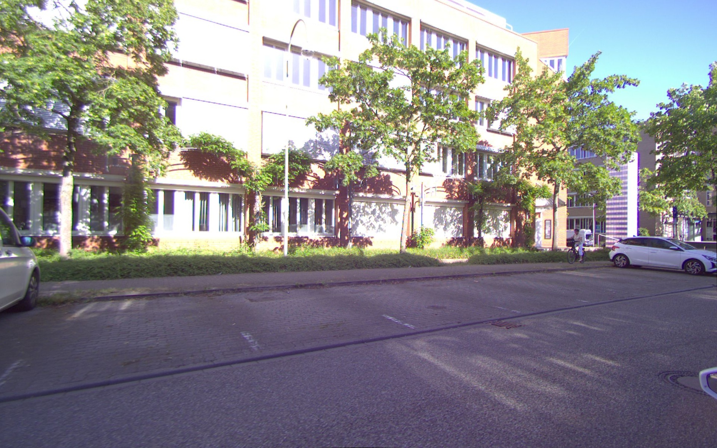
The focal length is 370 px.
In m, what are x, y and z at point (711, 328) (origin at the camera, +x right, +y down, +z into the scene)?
(5.62, 1.57, 5.91)

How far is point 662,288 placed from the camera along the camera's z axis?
34.3 ft

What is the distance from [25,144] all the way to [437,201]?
62.9 feet

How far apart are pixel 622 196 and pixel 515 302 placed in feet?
98.8

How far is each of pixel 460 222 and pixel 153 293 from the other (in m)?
19.5

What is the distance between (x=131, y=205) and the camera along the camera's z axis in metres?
13.5

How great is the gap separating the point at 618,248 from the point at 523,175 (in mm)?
7311

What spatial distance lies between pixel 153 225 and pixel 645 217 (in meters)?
59.2

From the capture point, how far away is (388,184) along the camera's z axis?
20729 mm

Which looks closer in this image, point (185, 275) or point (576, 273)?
point (185, 275)

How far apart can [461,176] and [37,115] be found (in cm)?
2088

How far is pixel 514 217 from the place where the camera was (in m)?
26.1

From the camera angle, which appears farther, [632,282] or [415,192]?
[415,192]

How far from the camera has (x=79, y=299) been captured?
7.10m

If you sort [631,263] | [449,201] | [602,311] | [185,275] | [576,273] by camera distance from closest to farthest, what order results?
1. [602,311]
2. [185,275]
3. [576,273]
4. [631,263]
5. [449,201]

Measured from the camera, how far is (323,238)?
61.4 feet

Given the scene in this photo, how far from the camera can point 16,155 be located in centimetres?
1279

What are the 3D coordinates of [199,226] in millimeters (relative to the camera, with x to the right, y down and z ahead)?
(-7173, -33, 16357)

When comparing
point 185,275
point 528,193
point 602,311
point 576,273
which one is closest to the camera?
point 602,311

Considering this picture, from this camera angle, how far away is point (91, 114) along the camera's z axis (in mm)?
8683

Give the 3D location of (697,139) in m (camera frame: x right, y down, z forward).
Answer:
(16.98, -4.22, 18.57)

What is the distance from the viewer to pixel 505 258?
58.5 feet

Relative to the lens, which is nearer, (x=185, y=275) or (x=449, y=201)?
(x=185, y=275)
